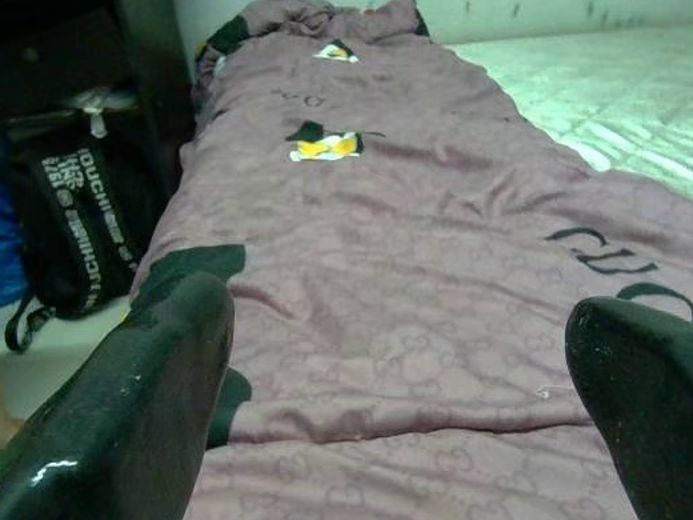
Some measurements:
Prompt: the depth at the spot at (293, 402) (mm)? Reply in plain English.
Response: The camera is 260 mm from the spot at (293, 402).

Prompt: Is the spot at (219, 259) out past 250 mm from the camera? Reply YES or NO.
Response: YES.

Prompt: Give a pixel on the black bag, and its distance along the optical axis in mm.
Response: (71, 212), 1022 mm

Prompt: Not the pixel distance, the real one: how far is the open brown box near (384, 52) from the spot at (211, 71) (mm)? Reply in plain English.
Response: I'd need a view that shows the open brown box, and this one doesn't.

